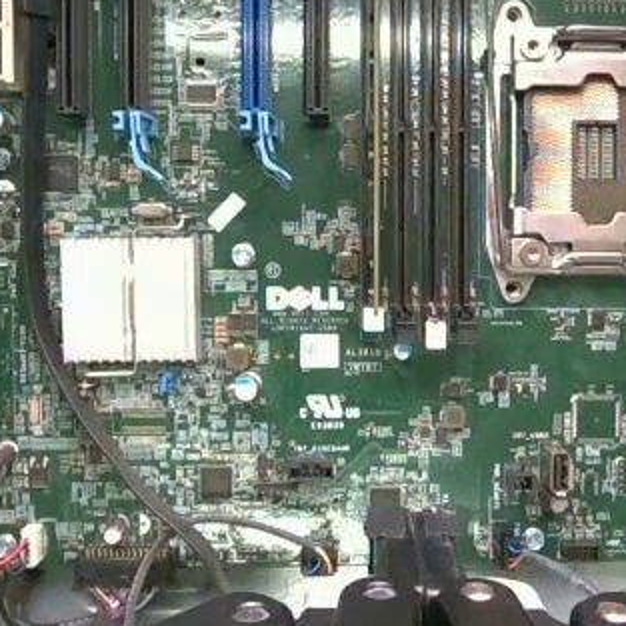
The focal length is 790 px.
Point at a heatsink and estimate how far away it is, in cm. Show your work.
Position in the image: (129, 287)
Opposite edges: (63, 300), (199, 300)
Size in the image = 199 - 63 = 136 px
True size ~ 4.5 cm
Distance from the camera = focal length * true size / size in the image = 790 * 4.5 / 136 = 26.1 cm
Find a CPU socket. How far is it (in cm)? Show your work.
Position in the image: (597, 107)
Opposite edges: (596, 27), (596, 273)
Size in the image = 273 - 27 = 246 px
True size ~ 8.4 cm
Distance from the camera = focal length * true size / size in the image = 790 * 8.4 / 246 = 27.0 cm
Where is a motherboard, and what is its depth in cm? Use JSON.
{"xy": [427, 197], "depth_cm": 26.6}
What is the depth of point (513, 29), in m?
0.269
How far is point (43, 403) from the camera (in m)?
0.269
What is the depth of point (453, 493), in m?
0.275
